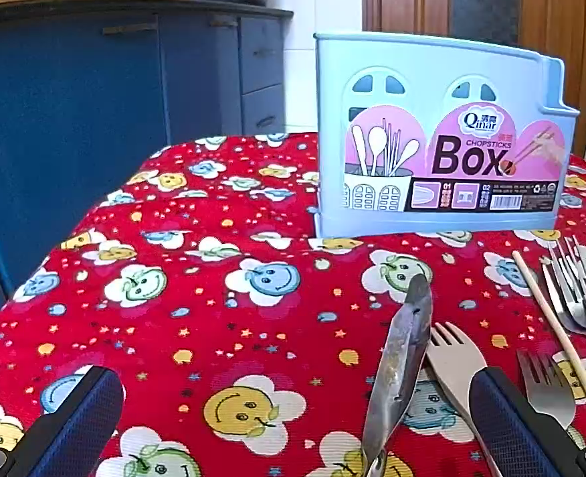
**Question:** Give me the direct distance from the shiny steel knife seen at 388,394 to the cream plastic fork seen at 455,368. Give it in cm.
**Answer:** My estimate is 3.6 cm.

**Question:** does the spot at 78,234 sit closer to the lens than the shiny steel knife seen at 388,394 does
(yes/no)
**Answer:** no

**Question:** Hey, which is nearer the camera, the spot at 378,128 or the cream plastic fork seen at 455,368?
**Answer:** The cream plastic fork seen at 455,368 is nearer.

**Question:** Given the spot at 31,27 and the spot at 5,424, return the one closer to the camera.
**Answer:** The spot at 5,424, I think.

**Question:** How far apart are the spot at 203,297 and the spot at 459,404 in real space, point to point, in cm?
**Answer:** Roughly 13.6 cm.

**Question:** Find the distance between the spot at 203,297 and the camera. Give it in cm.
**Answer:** Roughly 21.1 cm.

